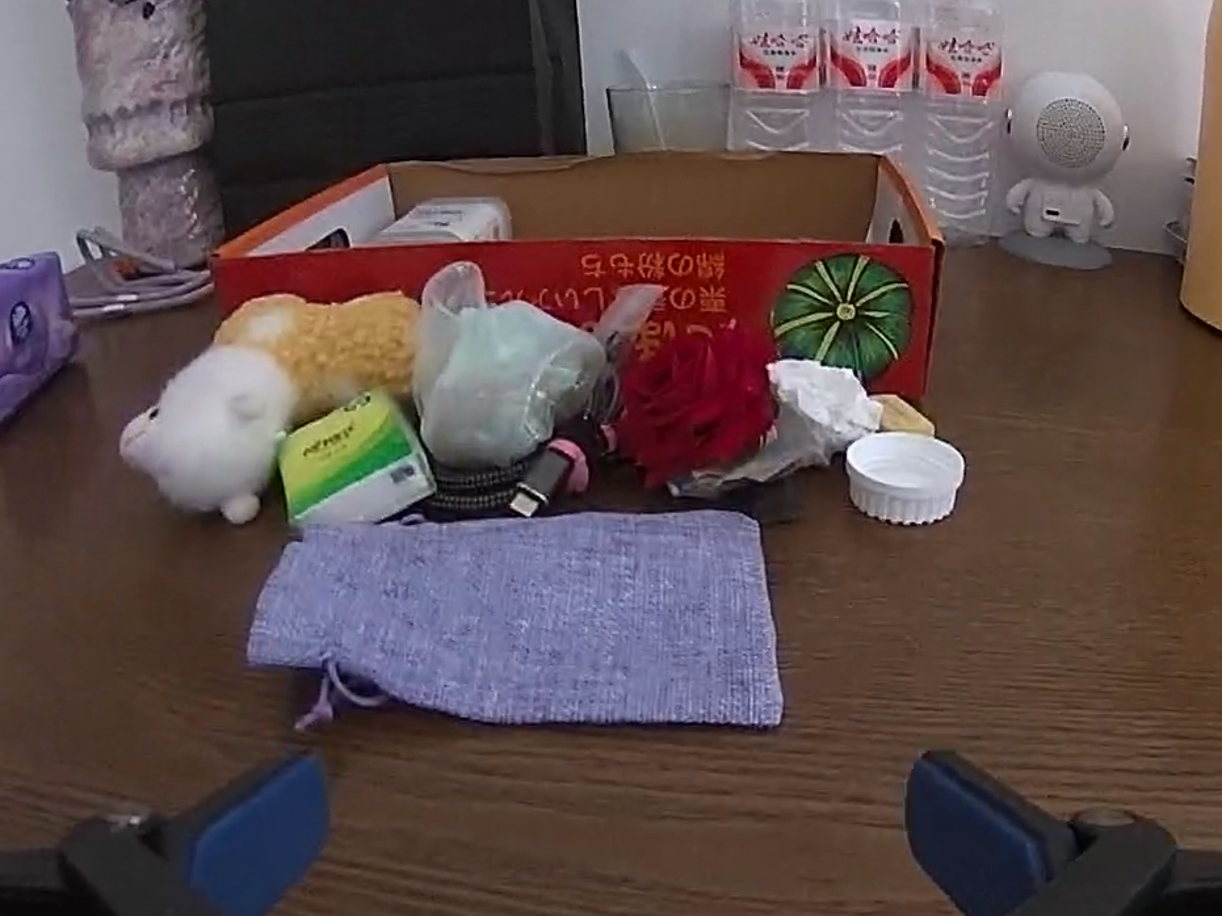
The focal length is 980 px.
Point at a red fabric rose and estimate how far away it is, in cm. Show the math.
Position in the image: (698, 402)
Edges: (614, 427), (768, 377)
Apparent span = sqrt((768 - 614)**2 + (427 - 377)**2) = 162 px
True span ~ 5.5 cm
Depth = focal length * true span / apparent span = 980 * 5.5 / 162 = 33.3 cm
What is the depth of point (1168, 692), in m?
0.239
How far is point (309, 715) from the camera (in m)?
0.237
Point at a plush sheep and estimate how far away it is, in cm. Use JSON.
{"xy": [280, 383], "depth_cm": 35.9}
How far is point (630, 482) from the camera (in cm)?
34.2
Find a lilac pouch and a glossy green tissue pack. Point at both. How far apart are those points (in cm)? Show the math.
Lilac pouch: pixel (529, 618), depth ~ 26.9 cm
Glossy green tissue pack: pixel (353, 457), depth ~ 32.5 cm
Offset in the image plane ~ 8.2 cm
Depth offset = 32.5 - 26.9 = 5.6 cm
Straight-line distance = sqrt(offset in the image plane**2 + depth offset**2) = sqrt(8.2**2 + 5.6**2) = 9.9 cm
